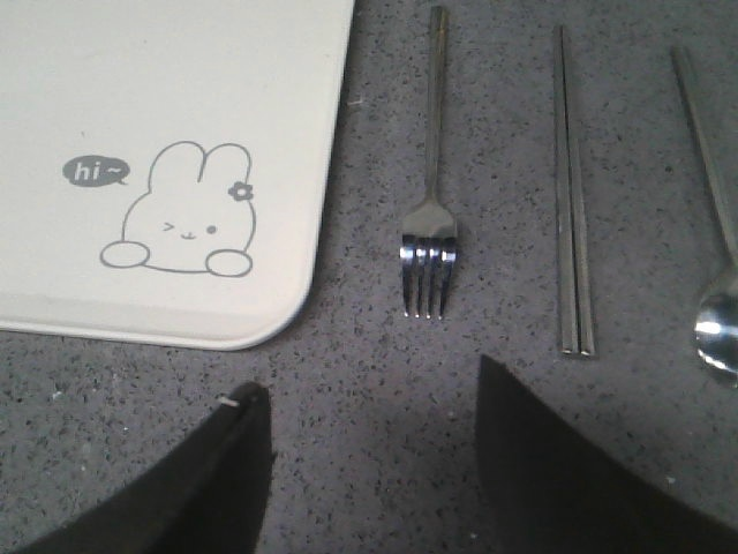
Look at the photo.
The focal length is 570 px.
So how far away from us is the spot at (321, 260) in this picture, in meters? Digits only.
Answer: 0.254
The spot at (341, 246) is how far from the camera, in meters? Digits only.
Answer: 0.257
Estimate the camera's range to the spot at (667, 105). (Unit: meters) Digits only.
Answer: 0.289
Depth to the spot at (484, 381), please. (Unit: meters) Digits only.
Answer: 0.110
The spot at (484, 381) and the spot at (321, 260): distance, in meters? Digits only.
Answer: 0.152
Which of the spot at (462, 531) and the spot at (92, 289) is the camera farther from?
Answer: spot at (92, 289)
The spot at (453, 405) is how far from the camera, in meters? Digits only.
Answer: 0.225
